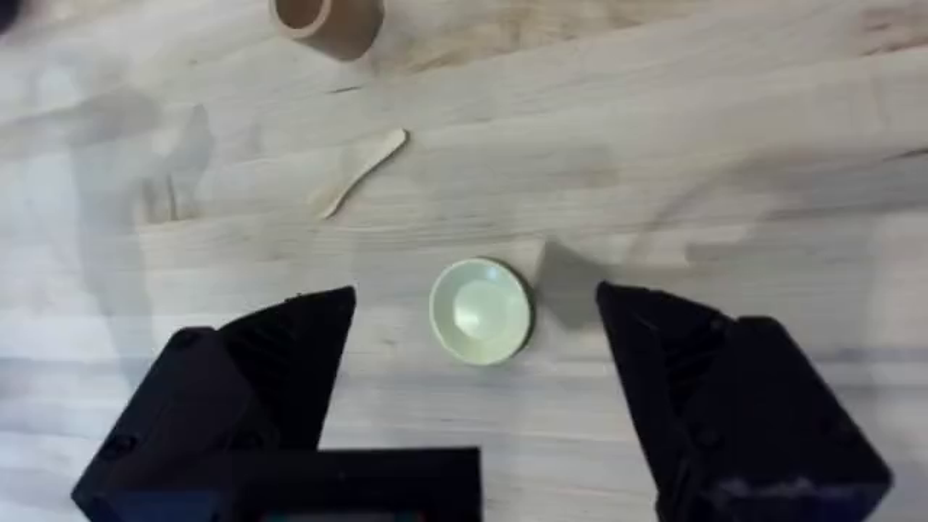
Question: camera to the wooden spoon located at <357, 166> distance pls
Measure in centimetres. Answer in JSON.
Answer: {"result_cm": 43.6}

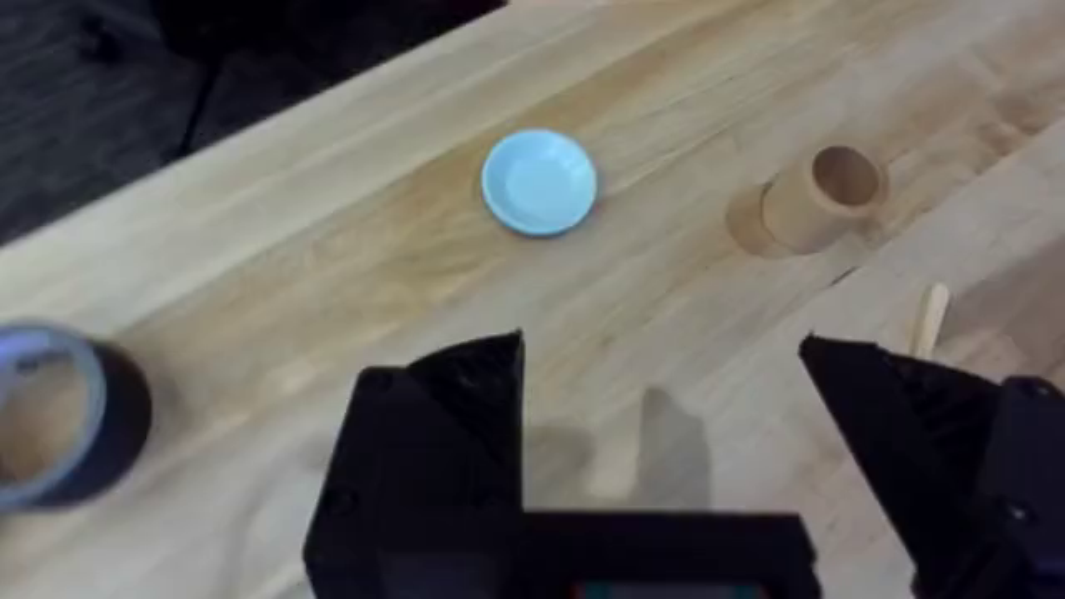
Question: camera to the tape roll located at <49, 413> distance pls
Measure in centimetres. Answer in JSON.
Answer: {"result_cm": 35.7}

